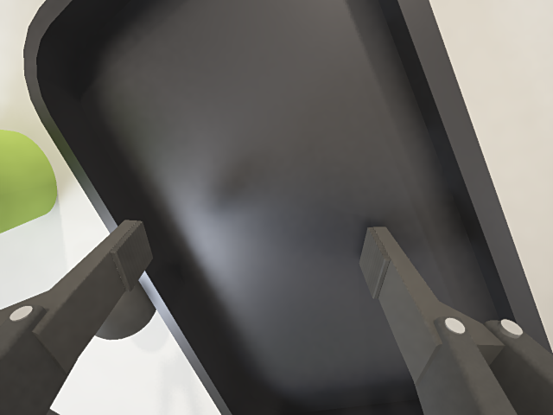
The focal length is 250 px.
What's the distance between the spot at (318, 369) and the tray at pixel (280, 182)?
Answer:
11.5 centimetres
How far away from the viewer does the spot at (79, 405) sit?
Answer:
23.5 centimetres
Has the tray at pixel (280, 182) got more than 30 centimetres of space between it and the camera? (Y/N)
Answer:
N
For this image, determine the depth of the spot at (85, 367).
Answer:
21.6 centimetres
